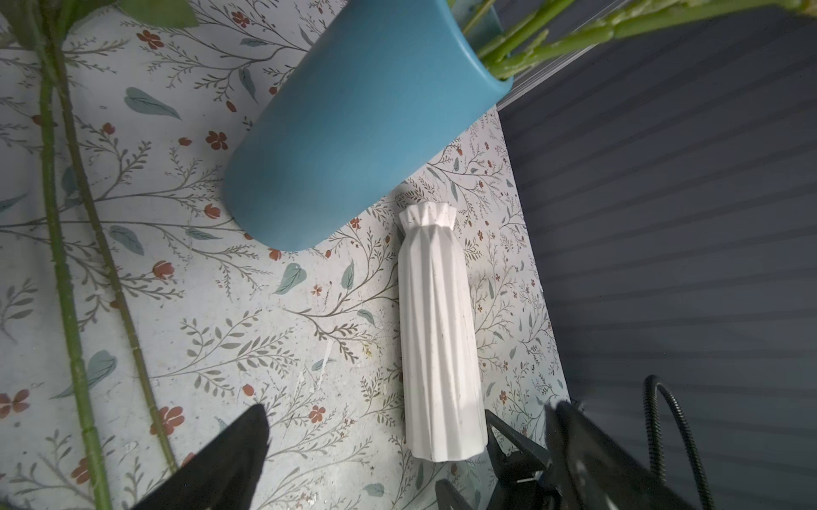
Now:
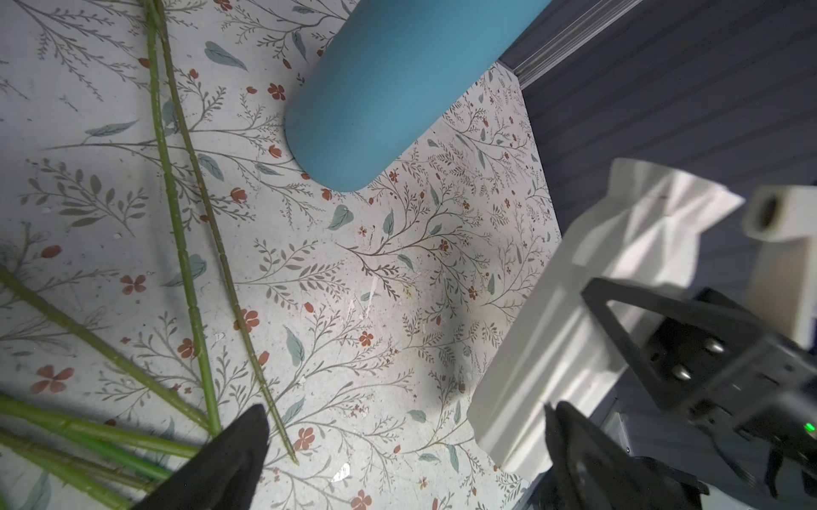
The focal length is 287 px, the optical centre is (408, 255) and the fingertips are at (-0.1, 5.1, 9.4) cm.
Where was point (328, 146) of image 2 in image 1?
[270, 214]
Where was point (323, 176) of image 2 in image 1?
[268, 238]
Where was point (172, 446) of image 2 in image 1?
out of view
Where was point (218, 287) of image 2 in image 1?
[131, 386]
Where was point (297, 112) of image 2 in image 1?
[236, 172]
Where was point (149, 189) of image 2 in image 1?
[39, 279]
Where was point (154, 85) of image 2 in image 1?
[46, 153]
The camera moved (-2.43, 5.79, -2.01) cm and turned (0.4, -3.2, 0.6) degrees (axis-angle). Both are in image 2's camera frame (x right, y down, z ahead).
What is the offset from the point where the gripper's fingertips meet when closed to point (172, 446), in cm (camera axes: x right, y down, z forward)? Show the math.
Same point in image 1: out of view, so can't triangulate
Depth ≈ 16.9 cm
Right of the camera ≈ -14.0 cm
Down from the camera ≈ 10.6 cm
From the fingertips = (right, down, depth) − fingertips = (-14.0, 10.6, 16.9) − (-0.1, 5.1, 9.4) = (-13.9, 5.5, 7.5) cm
Would the fingertips close on that exact spot? no
